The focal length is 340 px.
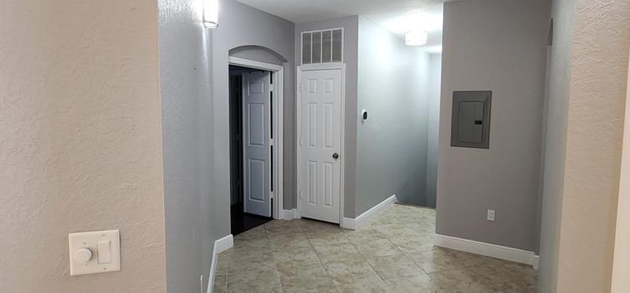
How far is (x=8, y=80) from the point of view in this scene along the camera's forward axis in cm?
87

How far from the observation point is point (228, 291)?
284 cm

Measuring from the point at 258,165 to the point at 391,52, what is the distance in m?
2.49

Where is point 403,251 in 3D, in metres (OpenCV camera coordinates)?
(0.95, 1.11, 3.60)

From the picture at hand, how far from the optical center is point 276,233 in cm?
414

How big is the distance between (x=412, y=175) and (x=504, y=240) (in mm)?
2735

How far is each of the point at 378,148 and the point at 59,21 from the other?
416 cm

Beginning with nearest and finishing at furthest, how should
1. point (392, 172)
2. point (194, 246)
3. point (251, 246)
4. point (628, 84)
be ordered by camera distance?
point (628, 84) < point (194, 246) < point (251, 246) < point (392, 172)

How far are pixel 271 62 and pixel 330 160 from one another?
1.43m

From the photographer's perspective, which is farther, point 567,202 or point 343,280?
point 343,280

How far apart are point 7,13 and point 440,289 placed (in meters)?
3.05

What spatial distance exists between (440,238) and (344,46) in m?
2.48

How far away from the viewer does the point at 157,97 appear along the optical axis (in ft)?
3.18

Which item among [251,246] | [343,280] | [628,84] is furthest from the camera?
[251,246]

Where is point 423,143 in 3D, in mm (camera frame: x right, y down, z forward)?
(2108, -67, 6476)

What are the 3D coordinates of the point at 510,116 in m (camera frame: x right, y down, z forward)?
(1.91, -0.29, 3.21)

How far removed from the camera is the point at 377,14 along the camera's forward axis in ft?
12.9

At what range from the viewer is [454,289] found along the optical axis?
2815mm

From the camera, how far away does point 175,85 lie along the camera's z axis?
1.25 metres

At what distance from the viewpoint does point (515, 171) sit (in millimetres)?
3228

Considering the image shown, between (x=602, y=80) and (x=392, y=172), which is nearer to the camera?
(x=602, y=80)

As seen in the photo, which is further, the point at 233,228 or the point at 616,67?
the point at 233,228

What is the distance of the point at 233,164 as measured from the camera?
5.10 m
